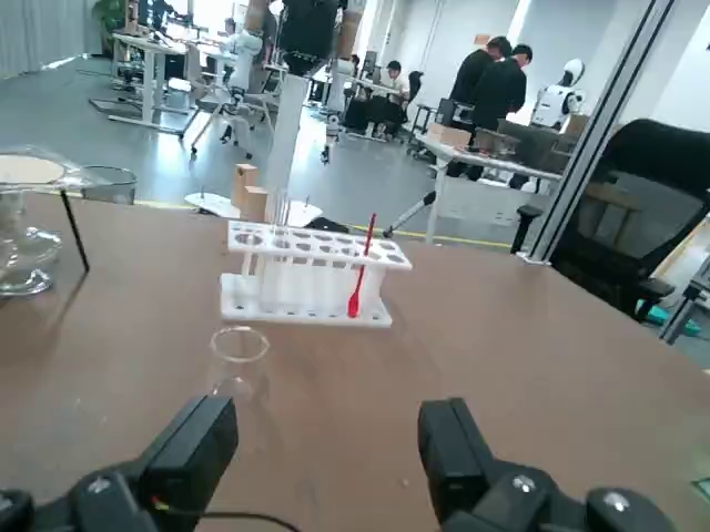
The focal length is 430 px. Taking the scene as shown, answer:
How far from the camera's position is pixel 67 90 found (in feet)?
15.138

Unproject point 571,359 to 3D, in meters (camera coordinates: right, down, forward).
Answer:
(0.312, 0.131, 0.624)

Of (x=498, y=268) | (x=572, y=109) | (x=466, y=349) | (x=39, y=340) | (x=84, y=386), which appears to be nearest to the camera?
(x=84, y=386)

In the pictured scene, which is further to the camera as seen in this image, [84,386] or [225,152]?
[225,152]

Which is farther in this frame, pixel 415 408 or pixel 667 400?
pixel 667 400

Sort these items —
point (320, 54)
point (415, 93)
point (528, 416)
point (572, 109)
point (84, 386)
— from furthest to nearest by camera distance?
point (415, 93) > point (572, 109) > point (320, 54) > point (528, 416) > point (84, 386)

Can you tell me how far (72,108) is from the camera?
404.2 cm

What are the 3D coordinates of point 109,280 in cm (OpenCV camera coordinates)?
(-29.7, 1.2, 50.8)

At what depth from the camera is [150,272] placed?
54.7 centimetres

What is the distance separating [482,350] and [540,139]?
2.402m

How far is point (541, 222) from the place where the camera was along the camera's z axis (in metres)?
0.979

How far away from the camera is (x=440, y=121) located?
2.639 m

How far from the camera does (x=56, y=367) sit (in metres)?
0.377

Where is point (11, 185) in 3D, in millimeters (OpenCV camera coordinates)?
(-309, -76, 379)

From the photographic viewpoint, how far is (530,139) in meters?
2.631

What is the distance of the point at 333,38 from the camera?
6.717 ft

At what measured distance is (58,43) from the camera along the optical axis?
5641 mm

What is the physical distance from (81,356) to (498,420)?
0.422 meters

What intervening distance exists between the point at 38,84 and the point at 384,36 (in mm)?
4550

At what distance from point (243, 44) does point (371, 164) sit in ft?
10.642

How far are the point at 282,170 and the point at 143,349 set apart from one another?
1.989 metres

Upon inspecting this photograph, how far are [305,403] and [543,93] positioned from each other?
4488 mm

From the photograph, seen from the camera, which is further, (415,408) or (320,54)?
(320,54)
